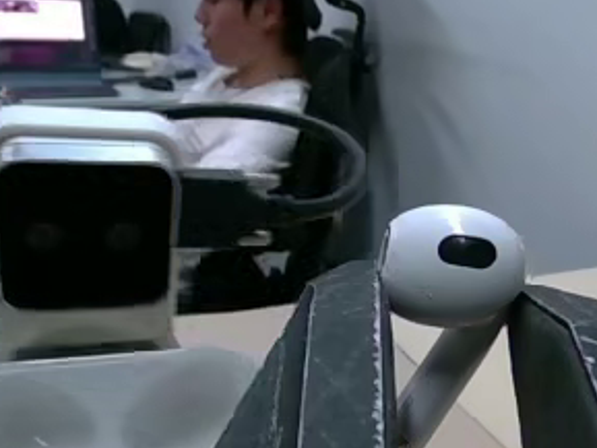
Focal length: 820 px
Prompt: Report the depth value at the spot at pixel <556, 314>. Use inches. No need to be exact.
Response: 3 in

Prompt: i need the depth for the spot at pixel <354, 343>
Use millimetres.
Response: 75 mm

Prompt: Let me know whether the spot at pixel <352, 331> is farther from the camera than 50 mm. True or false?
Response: true

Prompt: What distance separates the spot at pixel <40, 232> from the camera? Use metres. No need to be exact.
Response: 0.17 m

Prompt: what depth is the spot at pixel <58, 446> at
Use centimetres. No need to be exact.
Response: 15 cm

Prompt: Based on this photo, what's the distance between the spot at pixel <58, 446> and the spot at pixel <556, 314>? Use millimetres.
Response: 105 mm

